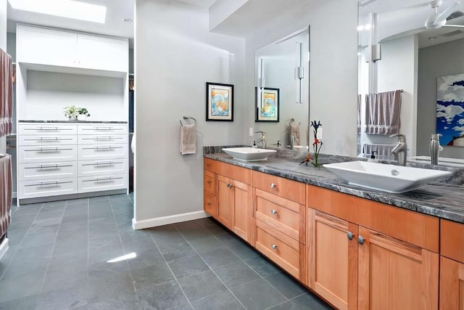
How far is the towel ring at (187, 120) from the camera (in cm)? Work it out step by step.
Edges: (179, 120), (196, 120)
True span ≈ 20.3 cm
Span in pixels = 196 - 179 = 17 px
Focal length ≈ 270 px
Distance = focal length × true span / span in pixels = 270 × 20.3 / 17 = 322.4 cm
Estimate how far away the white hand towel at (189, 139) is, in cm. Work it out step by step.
Edges: (188, 124), (188, 154)
True span ≈ 35.0 cm
Span in pixels = 154 - 124 = 30 px
Distance = focal length × true span / span in pixels = 270 × 35.0 / 30 = 315.0 cm
